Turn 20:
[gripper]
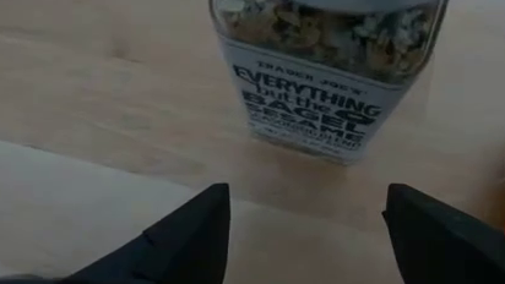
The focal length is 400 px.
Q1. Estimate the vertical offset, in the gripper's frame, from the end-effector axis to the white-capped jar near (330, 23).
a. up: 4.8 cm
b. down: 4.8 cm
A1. a

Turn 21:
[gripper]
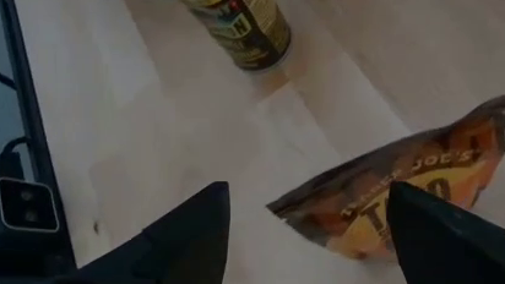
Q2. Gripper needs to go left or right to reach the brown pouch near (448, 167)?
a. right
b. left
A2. a

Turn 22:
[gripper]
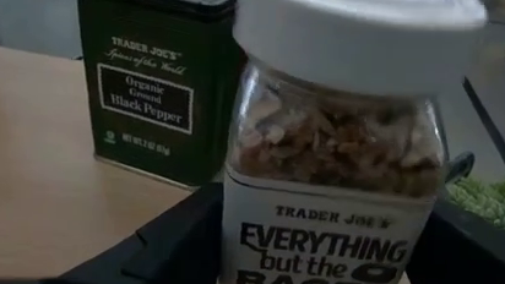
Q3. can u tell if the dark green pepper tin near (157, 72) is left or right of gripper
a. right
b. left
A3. b

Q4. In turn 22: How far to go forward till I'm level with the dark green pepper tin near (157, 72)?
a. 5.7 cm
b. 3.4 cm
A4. a

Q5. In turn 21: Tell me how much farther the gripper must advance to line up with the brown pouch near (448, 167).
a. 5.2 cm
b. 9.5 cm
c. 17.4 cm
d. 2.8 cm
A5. d

